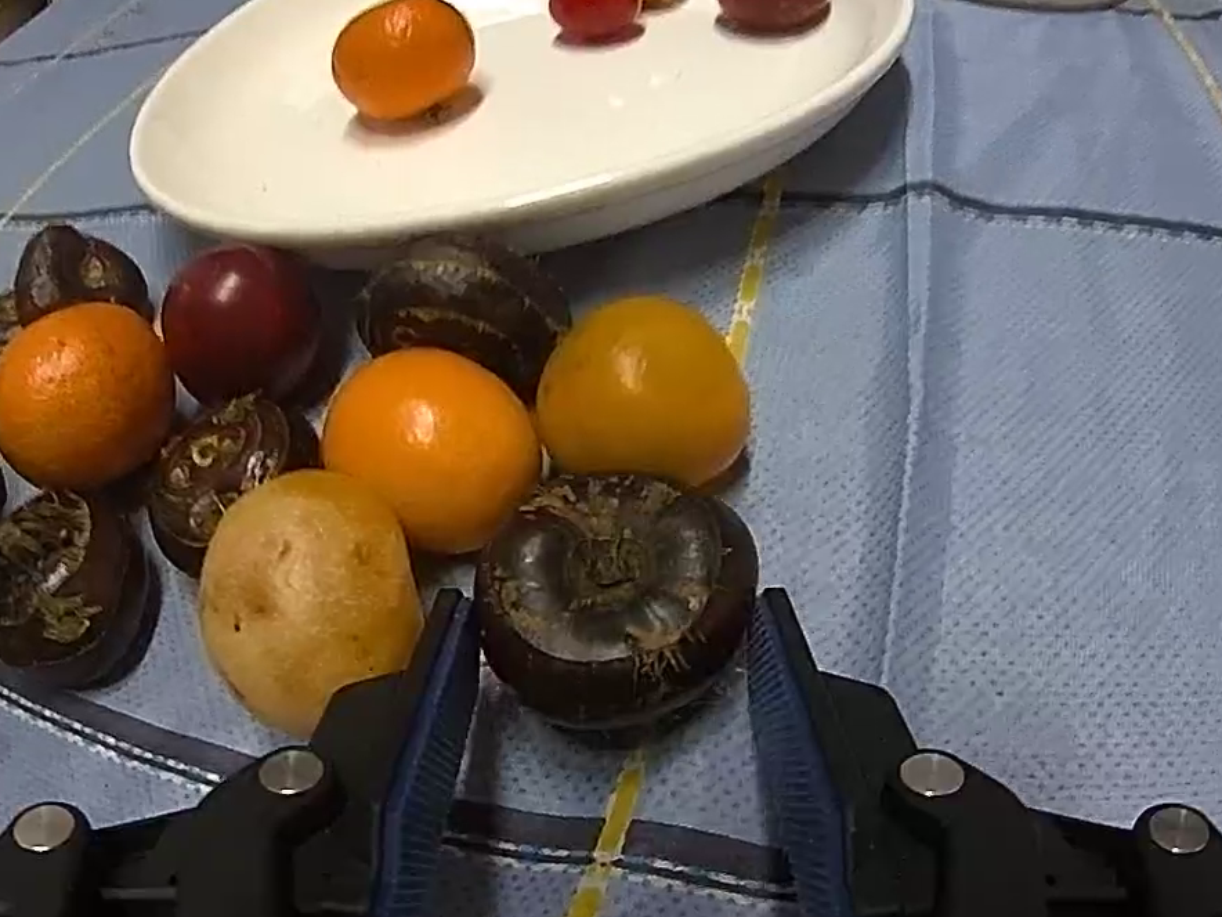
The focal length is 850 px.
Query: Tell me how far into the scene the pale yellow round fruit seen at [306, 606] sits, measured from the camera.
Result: about 0.113m
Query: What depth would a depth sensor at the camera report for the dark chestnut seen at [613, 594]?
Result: about 0.115m
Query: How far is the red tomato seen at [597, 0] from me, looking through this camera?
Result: about 0.266m
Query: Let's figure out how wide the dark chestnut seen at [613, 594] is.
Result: about 0.039m
